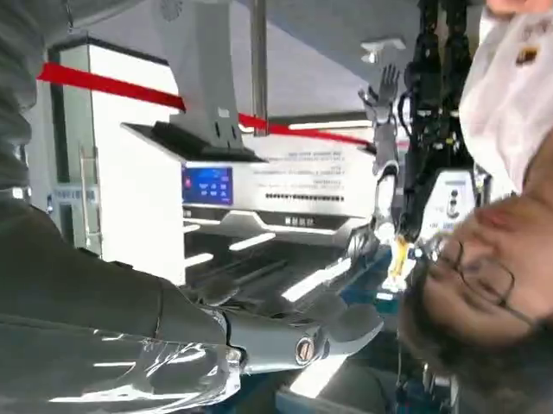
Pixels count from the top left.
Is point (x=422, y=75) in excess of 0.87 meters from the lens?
yes
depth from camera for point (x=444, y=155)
approximately 1.76 meters
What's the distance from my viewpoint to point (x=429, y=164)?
approximately 1.76 meters
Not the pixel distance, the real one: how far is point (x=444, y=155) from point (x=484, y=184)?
approximately 0.26 meters
